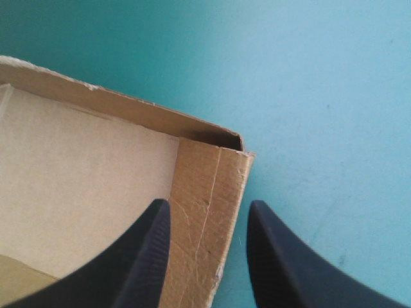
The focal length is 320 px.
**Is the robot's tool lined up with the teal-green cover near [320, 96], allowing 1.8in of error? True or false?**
False

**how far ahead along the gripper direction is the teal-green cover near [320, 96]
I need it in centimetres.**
21.0cm

